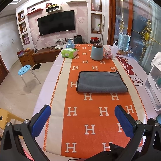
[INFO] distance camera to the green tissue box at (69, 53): 68cm.
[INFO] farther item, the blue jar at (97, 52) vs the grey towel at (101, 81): The blue jar.
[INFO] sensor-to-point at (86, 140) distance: 24cm.
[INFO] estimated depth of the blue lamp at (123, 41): 65cm.
